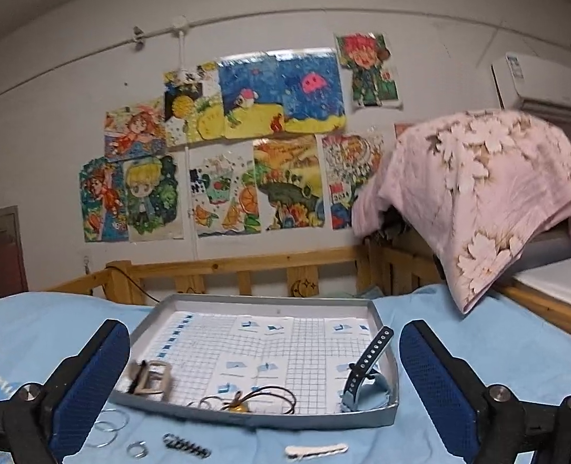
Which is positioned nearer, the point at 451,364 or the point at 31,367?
the point at 451,364

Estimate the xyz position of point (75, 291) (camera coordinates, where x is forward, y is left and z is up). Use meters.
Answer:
(0.928, 0.710, -0.205)

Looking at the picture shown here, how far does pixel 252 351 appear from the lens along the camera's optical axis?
43.6 centimetres

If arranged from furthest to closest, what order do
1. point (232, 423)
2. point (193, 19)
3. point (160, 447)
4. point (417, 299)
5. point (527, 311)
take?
point (193, 19)
point (417, 299)
point (527, 311)
point (232, 423)
point (160, 447)

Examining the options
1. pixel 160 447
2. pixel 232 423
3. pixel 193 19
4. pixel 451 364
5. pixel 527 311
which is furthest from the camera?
pixel 193 19

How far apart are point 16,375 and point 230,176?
42.11 inches

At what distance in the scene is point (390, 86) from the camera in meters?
1.242

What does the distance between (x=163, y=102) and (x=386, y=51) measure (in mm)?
1002

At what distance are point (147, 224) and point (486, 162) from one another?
48.63 inches

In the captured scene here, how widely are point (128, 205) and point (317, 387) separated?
120.4 cm

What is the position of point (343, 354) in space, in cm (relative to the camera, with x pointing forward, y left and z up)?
(42.1, -8.2, -16.7)

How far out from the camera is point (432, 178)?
58.5 cm

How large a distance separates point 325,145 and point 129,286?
98.0 cm

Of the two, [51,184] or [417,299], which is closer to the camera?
[417,299]

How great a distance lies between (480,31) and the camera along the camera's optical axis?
3.986 feet

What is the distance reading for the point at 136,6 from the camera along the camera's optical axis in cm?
121.7

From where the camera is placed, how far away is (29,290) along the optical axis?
4.330ft

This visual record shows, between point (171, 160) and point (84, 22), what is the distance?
1.017 meters

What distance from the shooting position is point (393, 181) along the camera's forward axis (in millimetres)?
705

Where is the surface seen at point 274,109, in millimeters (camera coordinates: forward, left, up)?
(1251, 39, 496)

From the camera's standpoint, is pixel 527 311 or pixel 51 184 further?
pixel 51 184

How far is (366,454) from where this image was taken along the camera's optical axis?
237 mm

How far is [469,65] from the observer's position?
4.036 feet
